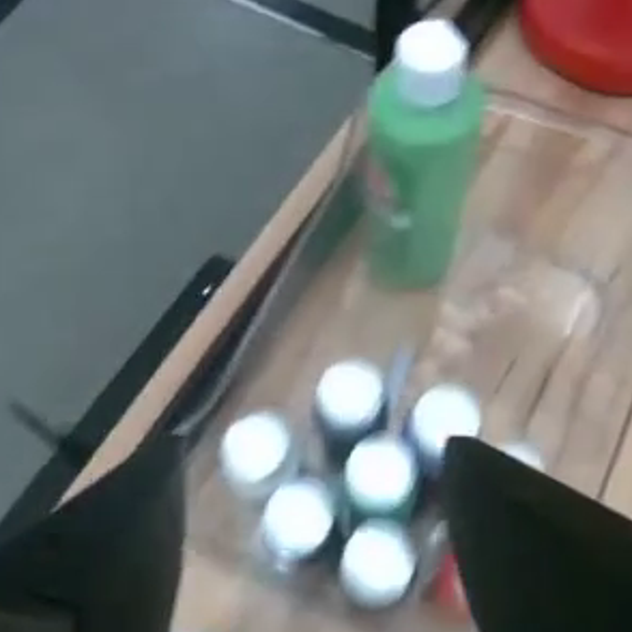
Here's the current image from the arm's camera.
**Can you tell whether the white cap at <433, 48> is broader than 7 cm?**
Nope.

